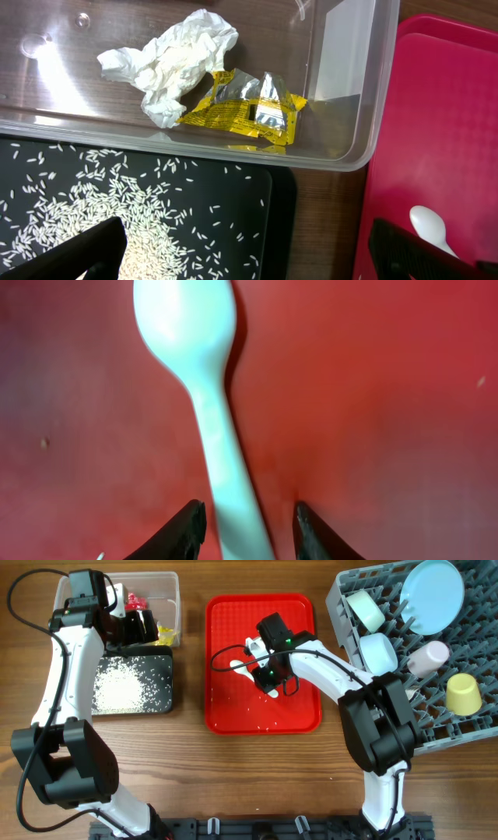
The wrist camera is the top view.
what depth is the yellow wrapper located at x=242, y=109 at
Roughly is fine.
=> 8 in
Of the point at x=340, y=225 and the point at x=135, y=232, which one is farther from the camera?
=> the point at x=340, y=225
how much further is the point at x=297, y=169 than the point at x=373, y=100 from the cam
Roughly is fine.
=> 4 in
